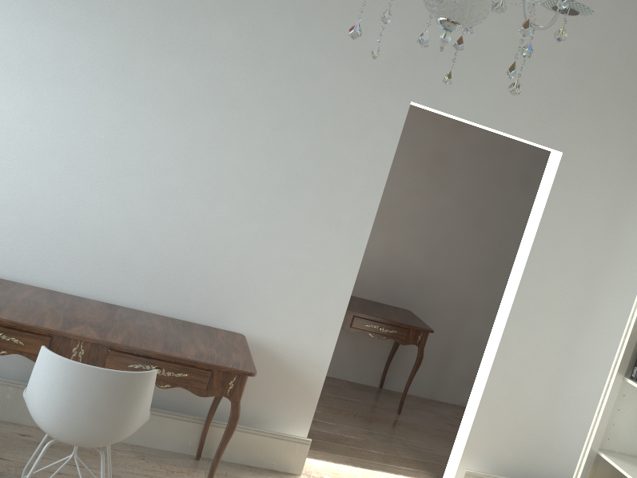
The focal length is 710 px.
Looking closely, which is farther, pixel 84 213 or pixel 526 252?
pixel 526 252

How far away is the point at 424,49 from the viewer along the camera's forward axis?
3.53 meters

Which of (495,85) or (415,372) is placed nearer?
(495,85)

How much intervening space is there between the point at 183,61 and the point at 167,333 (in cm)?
126

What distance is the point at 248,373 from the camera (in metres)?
2.97

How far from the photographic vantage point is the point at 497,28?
358 cm

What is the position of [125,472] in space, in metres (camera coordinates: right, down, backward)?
(-0.87, 1.05, -3.22)

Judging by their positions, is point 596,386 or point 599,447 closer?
point 599,447

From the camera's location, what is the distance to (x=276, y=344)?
365 centimetres

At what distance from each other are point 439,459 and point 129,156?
2.69m

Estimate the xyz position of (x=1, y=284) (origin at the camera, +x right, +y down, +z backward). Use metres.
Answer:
(-1.39, 0.20, -3.14)

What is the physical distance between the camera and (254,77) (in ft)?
11.1

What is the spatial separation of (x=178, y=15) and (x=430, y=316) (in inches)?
126

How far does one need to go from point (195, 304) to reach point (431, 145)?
253 centimetres

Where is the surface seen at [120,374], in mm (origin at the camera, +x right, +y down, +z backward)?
(-678, 463, -2448)

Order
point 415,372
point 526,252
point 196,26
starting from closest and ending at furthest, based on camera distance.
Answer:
point 196,26, point 526,252, point 415,372

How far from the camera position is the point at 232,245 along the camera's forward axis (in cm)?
351

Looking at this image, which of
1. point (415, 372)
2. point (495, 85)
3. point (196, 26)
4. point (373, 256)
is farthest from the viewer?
point (373, 256)

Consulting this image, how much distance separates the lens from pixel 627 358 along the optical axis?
3.59 m

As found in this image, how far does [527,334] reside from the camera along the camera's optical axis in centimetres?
393

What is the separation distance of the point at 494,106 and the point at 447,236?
6.37 ft

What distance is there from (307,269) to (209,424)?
897mm

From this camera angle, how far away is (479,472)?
3.92 meters
